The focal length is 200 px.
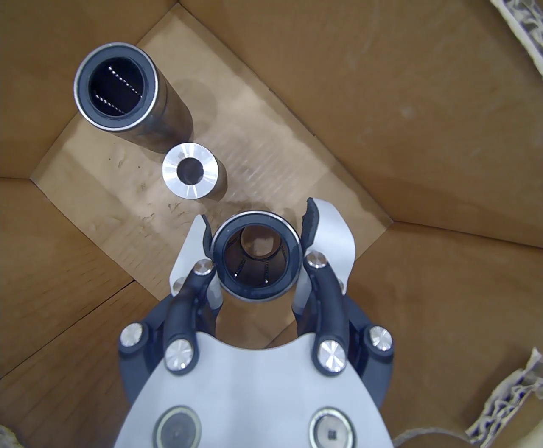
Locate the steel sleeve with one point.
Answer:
[256, 258]

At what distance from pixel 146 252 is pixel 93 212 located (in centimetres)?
6.2

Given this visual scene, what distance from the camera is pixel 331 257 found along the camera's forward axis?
0.275 ft

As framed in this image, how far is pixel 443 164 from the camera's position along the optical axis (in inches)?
3.75

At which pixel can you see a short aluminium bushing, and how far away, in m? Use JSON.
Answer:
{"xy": [191, 170], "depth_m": 0.140}

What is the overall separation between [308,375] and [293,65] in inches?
6.25

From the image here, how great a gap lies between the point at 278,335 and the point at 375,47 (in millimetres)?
231

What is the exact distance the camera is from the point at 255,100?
178mm

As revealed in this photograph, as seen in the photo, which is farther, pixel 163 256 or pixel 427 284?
pixel 163 256

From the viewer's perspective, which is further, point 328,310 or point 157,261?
point 157,261

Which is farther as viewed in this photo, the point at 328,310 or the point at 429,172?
the point at 429,172

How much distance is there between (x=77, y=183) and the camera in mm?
180

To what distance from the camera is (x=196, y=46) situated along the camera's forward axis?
0.17 meters

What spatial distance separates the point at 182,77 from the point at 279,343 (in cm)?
26.4

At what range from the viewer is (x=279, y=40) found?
117 millimetres

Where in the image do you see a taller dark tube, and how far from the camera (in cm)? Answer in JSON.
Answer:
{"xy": [116, 91], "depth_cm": 12.7}

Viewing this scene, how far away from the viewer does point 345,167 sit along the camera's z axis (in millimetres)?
184

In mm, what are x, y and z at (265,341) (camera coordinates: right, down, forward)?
(2, 130, 201)

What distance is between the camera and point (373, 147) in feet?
0.43

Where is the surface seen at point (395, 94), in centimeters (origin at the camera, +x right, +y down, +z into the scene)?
(6.1, -5.5, 8.7)
